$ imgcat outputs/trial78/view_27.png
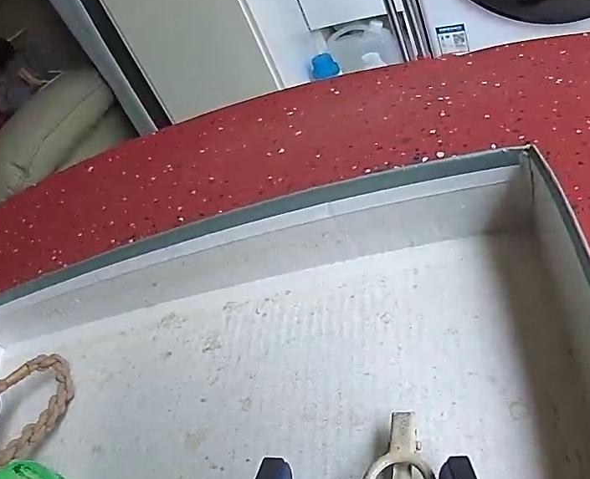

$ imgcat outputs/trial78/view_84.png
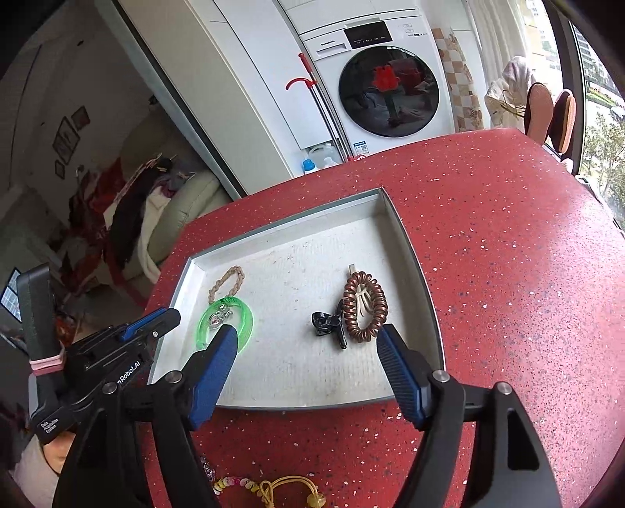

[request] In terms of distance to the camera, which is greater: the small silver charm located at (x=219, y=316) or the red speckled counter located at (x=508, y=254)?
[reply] The small silver charm.
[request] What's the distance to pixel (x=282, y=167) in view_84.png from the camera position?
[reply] Maybe 39.1 inches.
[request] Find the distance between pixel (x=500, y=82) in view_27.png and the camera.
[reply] 10.1 inches or so.
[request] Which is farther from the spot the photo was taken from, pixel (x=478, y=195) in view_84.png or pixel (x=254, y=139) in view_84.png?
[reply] Pixel (x=254, y=139) in view_84.png, by depth.
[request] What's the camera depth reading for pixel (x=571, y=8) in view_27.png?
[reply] 36.6 inches, roughly.
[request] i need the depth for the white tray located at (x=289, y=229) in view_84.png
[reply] Around 11.5 inches.
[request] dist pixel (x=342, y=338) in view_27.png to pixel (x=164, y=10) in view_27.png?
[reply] ~34.8 inches
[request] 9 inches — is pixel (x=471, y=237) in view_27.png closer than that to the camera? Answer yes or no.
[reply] Yes
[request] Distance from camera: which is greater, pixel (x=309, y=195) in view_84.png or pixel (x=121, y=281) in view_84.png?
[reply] The more distant is pixel (x=121, y=281) in view_84.png.
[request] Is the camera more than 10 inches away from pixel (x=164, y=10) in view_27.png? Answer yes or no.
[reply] Yes
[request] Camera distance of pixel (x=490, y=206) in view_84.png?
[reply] It's 8.2 inches away.
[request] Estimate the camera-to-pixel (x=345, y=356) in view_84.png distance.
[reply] It's roughly 7.2 inches from the lens.
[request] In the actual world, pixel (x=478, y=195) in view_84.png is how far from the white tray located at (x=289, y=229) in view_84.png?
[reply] Somewhere around 9.5 inches.
